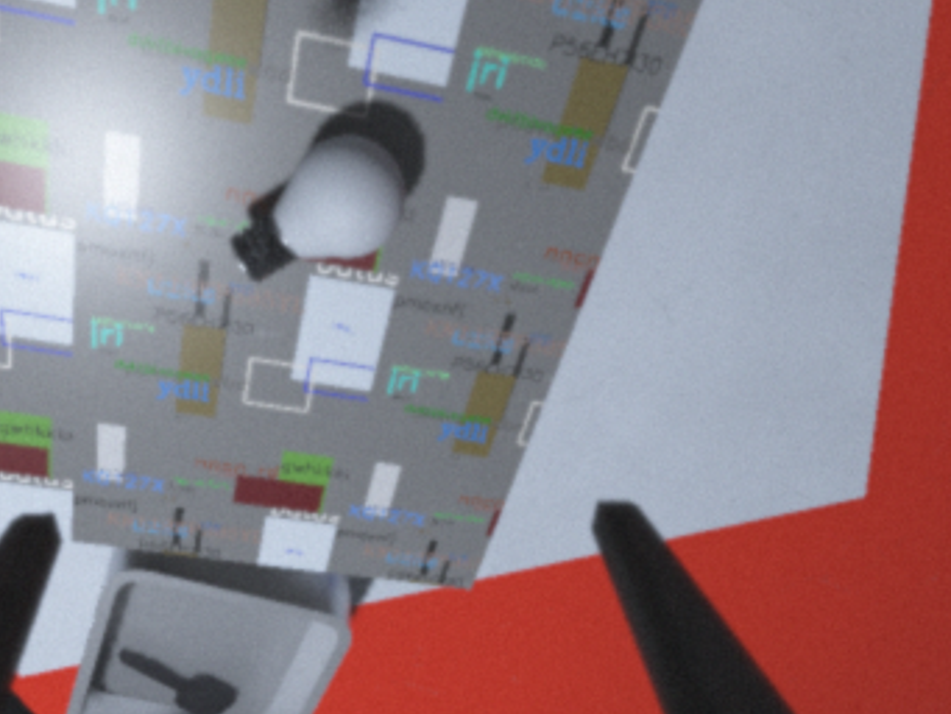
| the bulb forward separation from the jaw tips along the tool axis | 89 millimeters |
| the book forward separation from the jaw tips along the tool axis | 112 millimeters |
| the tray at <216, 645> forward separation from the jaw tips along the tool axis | 141 millimeters |
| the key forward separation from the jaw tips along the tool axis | 137 millimeters |
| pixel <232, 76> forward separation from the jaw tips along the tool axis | 112 millimeters |
